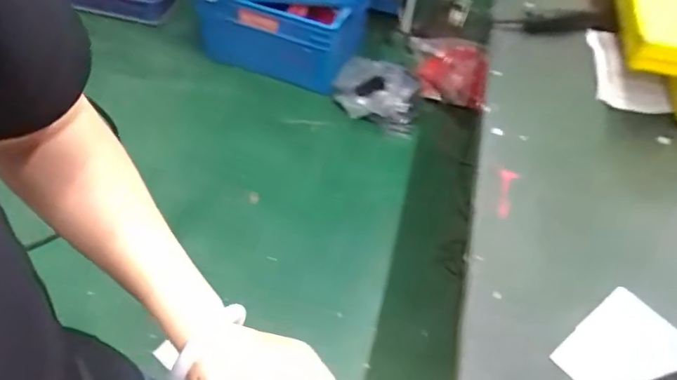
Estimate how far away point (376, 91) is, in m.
1.815
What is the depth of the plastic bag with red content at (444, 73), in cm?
189.3
